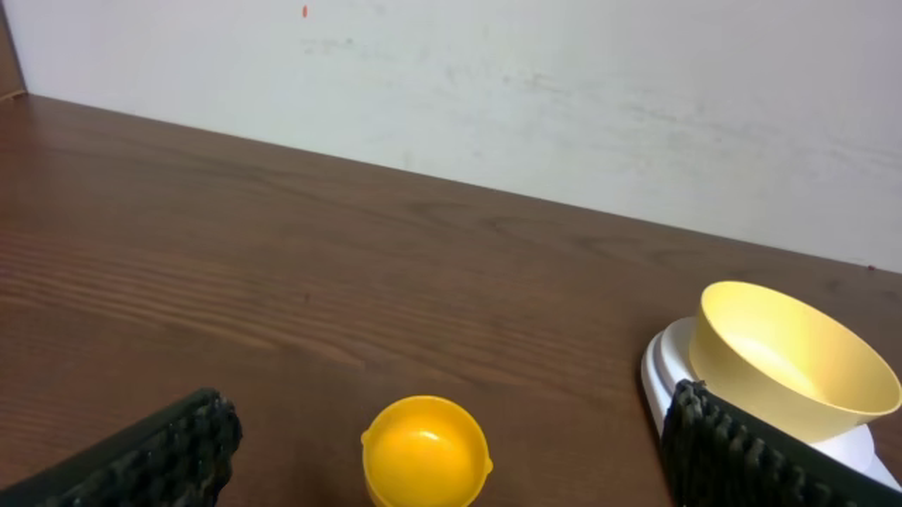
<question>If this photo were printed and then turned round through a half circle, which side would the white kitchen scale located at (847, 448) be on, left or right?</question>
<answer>left</answer>
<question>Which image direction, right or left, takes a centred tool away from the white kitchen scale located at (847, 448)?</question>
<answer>left</answer>
